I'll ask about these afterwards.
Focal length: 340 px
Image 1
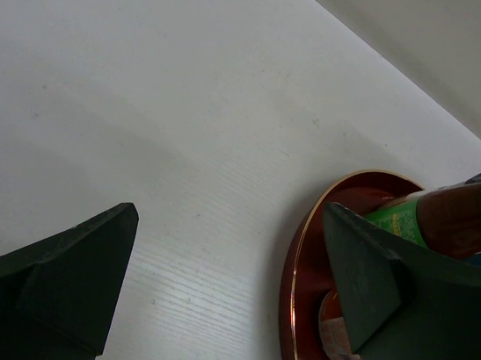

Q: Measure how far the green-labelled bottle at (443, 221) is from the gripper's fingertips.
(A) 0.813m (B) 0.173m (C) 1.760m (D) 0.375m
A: (B) 0.173m
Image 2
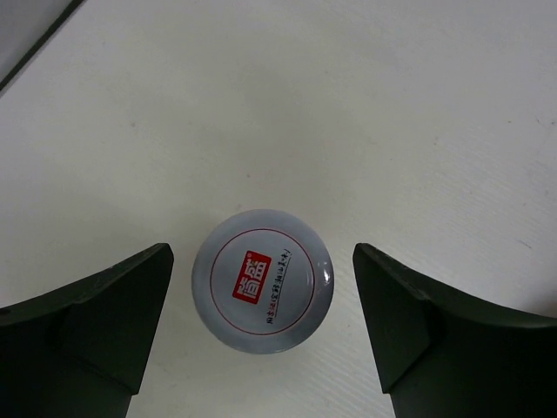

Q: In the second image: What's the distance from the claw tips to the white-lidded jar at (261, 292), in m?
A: 0.018m
